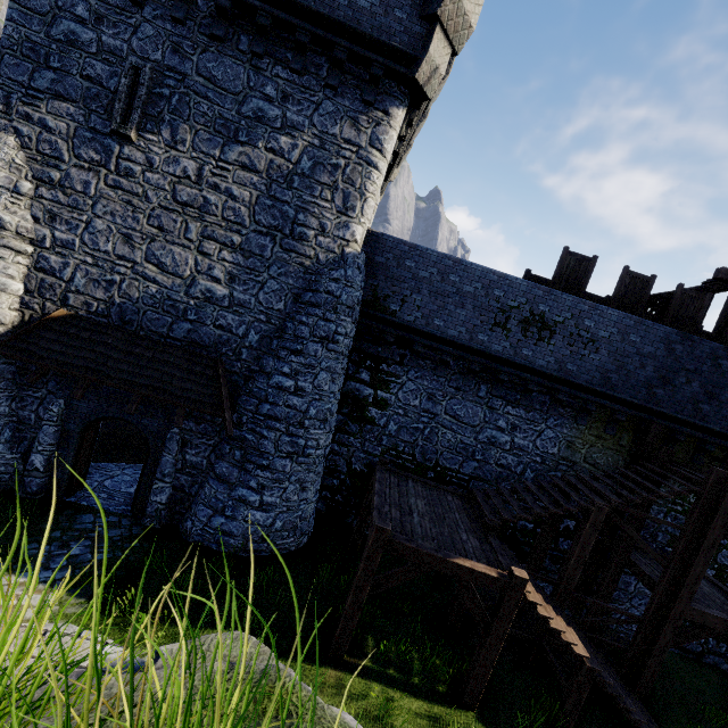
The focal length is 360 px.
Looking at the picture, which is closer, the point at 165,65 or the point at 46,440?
the point at 165,65

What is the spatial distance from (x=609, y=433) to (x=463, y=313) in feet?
20.9

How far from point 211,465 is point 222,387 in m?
2.66

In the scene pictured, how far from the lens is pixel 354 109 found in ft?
32.2

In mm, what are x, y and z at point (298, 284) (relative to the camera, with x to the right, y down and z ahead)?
(-1850, -2236, 10297)

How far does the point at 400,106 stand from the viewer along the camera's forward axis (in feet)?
32.8

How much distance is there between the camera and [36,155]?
30.2ft

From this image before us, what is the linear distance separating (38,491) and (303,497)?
7.36 meters

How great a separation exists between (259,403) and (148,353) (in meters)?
3.21

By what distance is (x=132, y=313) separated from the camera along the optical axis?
995 centimetres

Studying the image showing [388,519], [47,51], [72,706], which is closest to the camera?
[72,706]

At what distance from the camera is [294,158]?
9.82 metres

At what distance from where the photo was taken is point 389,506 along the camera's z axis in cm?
895

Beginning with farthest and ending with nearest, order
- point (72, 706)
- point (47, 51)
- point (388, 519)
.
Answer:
point (47, 51), point (388, 519), point (72, 706)

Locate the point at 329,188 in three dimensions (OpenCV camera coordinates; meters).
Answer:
(-0.95, -4.84, 10.02)

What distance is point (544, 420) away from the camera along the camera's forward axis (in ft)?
40.8

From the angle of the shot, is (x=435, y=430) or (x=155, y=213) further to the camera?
(x=435, y=430)

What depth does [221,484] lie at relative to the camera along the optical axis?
34.2 feet

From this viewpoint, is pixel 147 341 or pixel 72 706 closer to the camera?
pixel 72 706

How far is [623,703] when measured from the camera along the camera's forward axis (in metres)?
7.86

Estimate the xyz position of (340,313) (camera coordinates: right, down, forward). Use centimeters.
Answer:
(-66, -143, 1030)

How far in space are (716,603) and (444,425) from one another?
8553 millimetres

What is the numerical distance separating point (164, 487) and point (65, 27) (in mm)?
11975
